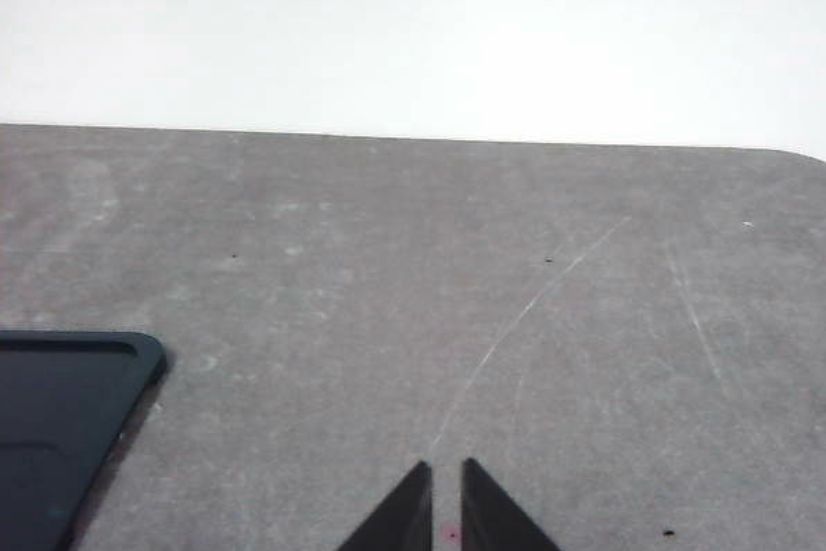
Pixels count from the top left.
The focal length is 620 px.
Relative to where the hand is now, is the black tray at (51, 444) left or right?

left

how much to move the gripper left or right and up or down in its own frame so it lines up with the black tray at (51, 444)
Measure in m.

left: 0.173 m and down: 0.074 m

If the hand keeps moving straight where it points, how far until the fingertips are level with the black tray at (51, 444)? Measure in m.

0.136 m

